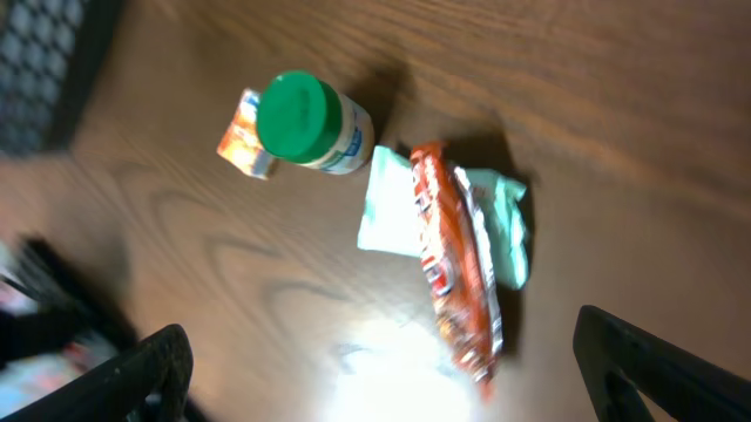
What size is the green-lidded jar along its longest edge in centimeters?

9.7 centimetres

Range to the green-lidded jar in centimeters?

26.5 centimetres

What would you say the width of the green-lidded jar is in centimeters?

5.8 centimetres

